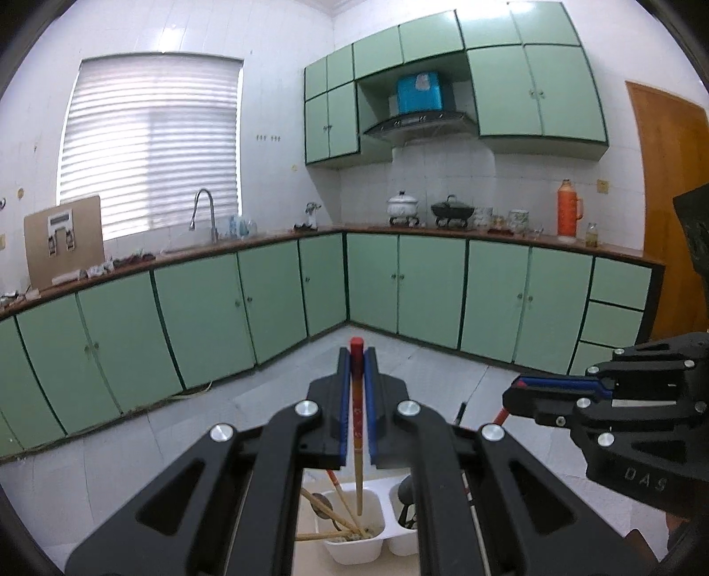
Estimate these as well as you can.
> Give a pixel on a faucet, and its distance along the optical axis in cm.
column 213, row 226, 165 centimeters
> Give the pixel coordinates of the orange thermos.
column 570, row 213
